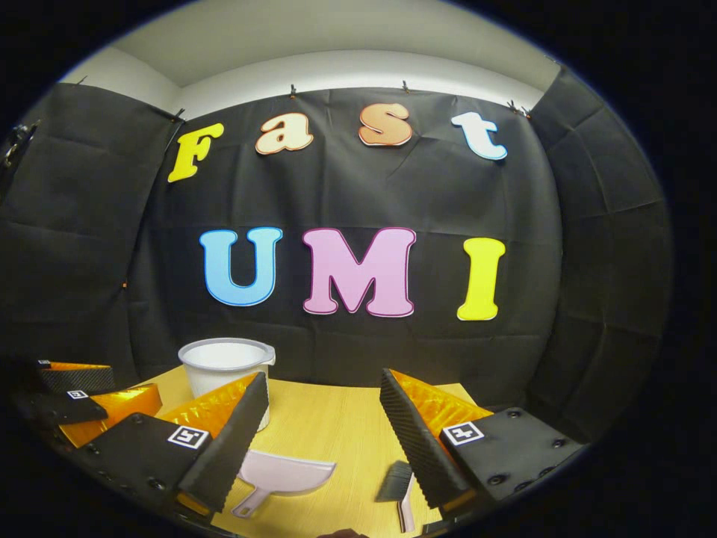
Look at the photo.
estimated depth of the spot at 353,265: 63.6 centimeters
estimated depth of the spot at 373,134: 63.3 centimeters
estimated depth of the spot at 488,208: 63.2 centimeters
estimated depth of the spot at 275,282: 65.2 centimeters
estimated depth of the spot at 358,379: 64.3 centimeters
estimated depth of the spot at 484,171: 63.4 centimeters
